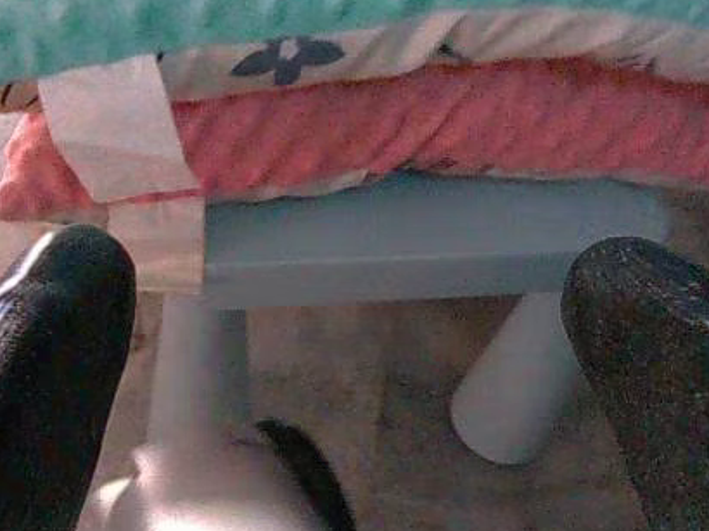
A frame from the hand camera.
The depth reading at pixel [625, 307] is 9.2 cm.
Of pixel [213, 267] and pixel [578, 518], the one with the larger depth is pixel [578, 518].
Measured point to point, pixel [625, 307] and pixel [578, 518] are 58.8 cm apart.
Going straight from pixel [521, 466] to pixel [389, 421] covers 11.9 cm.
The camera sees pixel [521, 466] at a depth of 64.1 cm.
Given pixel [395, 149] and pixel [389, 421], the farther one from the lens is pixel [389, 421].
